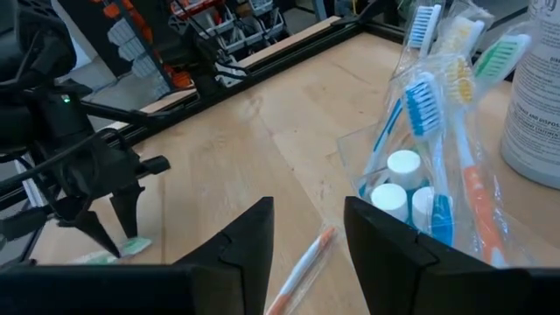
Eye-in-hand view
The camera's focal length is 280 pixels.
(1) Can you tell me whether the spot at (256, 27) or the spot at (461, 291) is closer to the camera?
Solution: the spot at (461, 291)
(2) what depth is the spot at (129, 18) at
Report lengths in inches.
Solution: roughly 84.9 in
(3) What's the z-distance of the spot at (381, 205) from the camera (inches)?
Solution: roughly 7.2 in
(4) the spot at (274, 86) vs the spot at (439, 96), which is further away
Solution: the spot at (274, 86)
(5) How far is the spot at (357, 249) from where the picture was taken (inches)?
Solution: roughly 3.6 in
